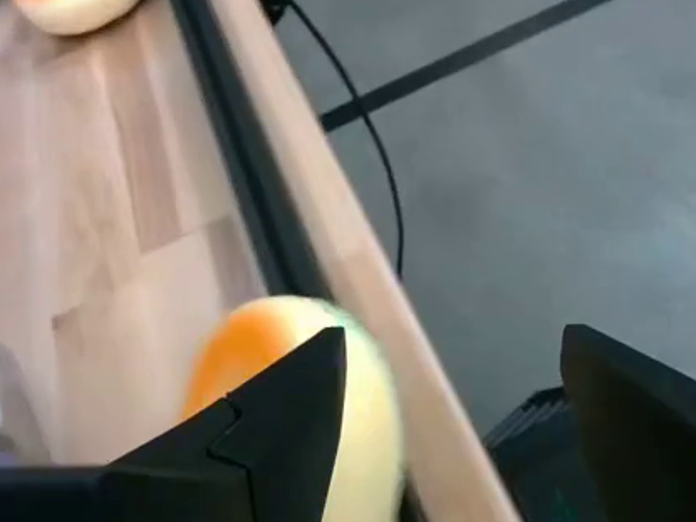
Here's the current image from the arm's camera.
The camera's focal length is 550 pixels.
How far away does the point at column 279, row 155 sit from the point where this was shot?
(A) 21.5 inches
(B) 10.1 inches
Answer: (B)
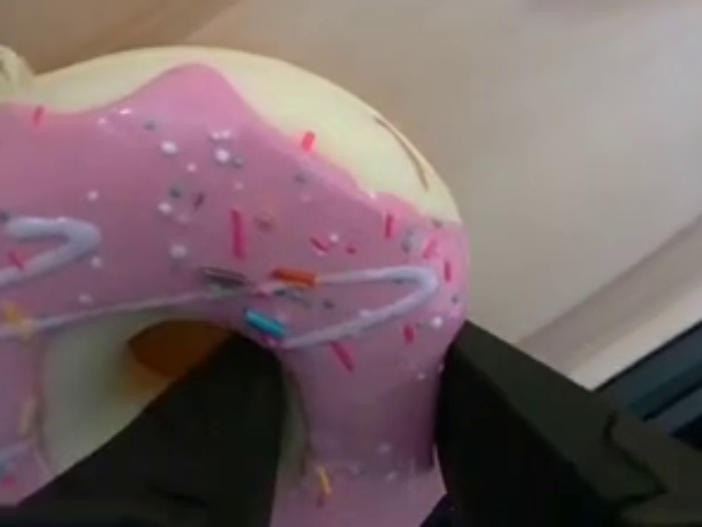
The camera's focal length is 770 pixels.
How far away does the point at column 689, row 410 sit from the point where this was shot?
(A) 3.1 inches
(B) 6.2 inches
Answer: (B)
